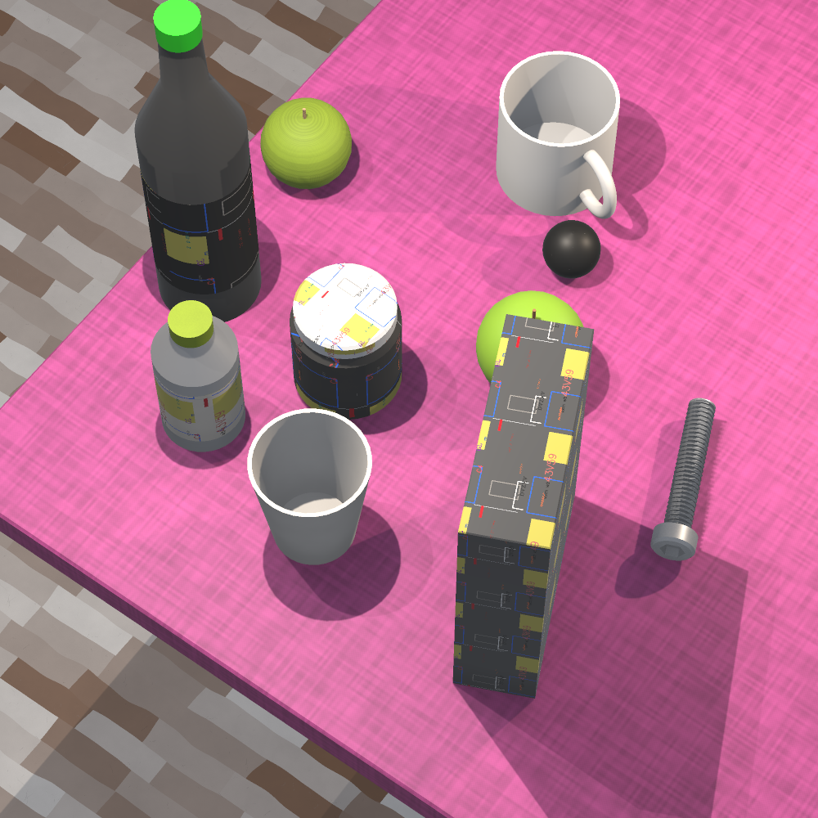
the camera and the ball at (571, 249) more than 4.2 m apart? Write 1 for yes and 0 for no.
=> 0
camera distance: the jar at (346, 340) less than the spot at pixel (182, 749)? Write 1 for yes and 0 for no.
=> 1
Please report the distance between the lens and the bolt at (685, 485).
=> ~1.72 m
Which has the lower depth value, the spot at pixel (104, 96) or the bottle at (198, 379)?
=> The bottle at (198, 379)
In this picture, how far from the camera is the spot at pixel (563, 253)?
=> ~1.80 m
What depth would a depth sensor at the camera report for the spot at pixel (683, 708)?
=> ~1.66 m
